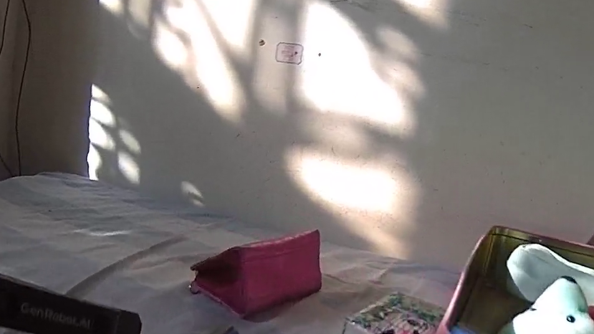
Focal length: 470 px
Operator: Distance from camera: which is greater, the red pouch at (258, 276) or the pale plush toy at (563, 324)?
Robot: The red pouch.
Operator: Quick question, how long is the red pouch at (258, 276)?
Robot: Approx. 10.6 centimetres.
